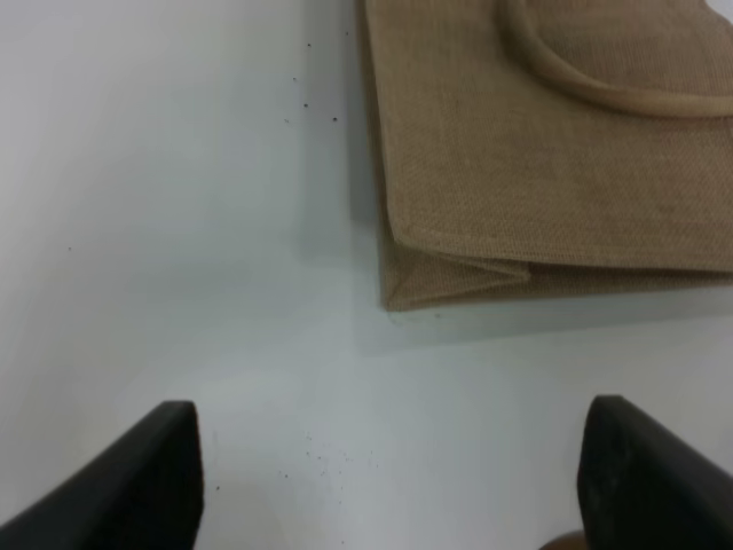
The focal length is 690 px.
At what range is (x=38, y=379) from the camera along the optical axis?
0.352m

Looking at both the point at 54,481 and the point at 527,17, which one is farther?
the point at 527,17

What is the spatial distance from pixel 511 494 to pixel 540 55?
0.875ft

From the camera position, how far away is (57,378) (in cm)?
35.3

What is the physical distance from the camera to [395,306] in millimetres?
377

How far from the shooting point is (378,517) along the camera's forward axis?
0.329 metres

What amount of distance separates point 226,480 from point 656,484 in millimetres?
269

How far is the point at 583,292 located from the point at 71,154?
31.4 cm

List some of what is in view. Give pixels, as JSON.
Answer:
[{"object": "brown linen bag", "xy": [551, 172]}]

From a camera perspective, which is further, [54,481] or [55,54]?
[55,54]

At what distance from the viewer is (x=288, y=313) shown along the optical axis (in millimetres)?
380

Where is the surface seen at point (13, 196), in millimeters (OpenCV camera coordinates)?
(-208, -48, 406)

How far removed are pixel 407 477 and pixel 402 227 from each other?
0.398 ft

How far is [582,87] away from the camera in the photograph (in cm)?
43.0

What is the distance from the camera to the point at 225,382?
1.173ft

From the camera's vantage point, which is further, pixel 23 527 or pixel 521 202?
pixel 521 202

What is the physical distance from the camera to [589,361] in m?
0.377

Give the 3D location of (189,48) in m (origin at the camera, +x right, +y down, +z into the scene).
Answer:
(-0.125, -0.157, 0.477)
